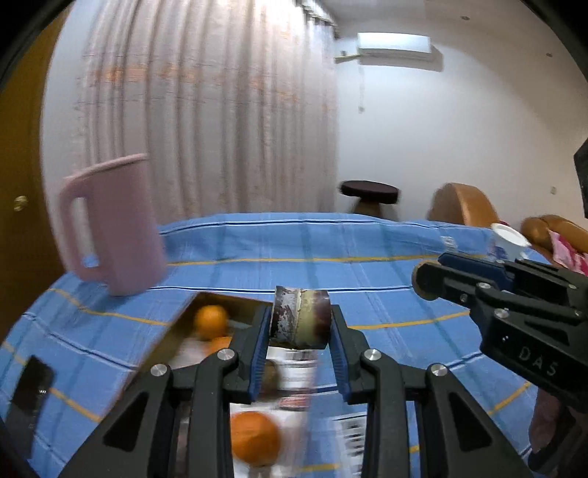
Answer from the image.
Prompt: Can you measure the surface at (327, 369) to the surface at (308, 244)? A rough figure will do.
Response: 0.24m.

Prompt: how far past the surface at (129, 205) is the surface at (308, 244), depth-wise
A rough figure will do.
Response: 0.15m.

Prompt: Length of the straight line joining the surface at (129, 205) and the surface at (399, 208)? A rough figure will do.
Response: 2.64m.

Prompt: Am I right that the surface at (347, 370) is closer to the camera than the surface at (166, 130), or not? (Y/N)
Response: Y.

Prompt: Camera-to-surface at (399, 208) range? A rough figure will do.
Response: 2.42m.

Prompt: I'd like the distance from the camera to the surface at (327, 369). A rough figure will do.
Response: 0.21m.

Prompt: Report the point-to-point distance between the surface at (270, 425) and the surface at (166, 130). A rough figure will do.
Response: 1.08m.

Prompt: depth from camera for the surface at (270, 425)
A rough figure will do.
Response: 0.13m.

